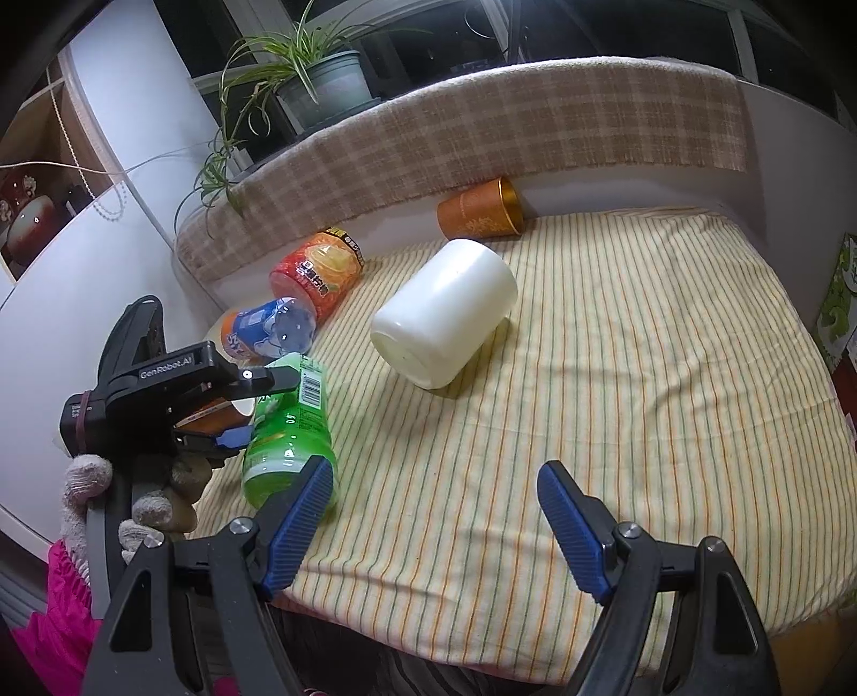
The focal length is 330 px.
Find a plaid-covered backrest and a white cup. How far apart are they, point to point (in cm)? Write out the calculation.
Plaid-covered backrest: pixel (482, 134), depth ≈ 29.0 cm
White cup: pixel (445, 314), depth ≈ 20.8 cm
Gap across the image ≈ 22.8 cm
Depth gap = 29.0 − 20.8 = 8.2 cm
Distance = √(gap across the image² + depth gap²) = √(22.8² + 8.2²) = 24.2 cm
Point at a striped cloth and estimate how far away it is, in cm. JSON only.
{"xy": [616, 402], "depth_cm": 18.6}
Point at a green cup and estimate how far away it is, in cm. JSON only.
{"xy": [290, 429], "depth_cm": 19.7}
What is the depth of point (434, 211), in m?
0.385
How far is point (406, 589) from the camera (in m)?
0.158
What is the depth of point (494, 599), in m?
0.141
